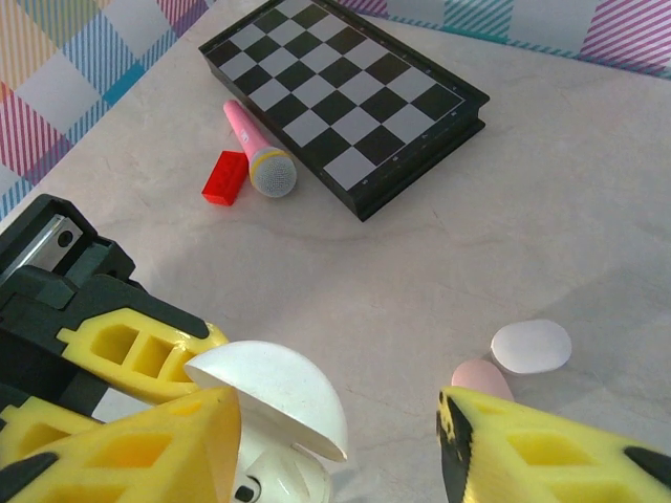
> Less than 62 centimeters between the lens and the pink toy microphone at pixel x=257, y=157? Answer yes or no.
Yes
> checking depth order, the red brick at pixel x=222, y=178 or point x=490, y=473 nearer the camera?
Point x=490, y=473
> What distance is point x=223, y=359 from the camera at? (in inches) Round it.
4 inches
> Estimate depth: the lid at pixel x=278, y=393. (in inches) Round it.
4 inches
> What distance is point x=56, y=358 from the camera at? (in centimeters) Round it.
13 centimeters
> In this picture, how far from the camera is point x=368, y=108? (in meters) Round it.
0.45 meters
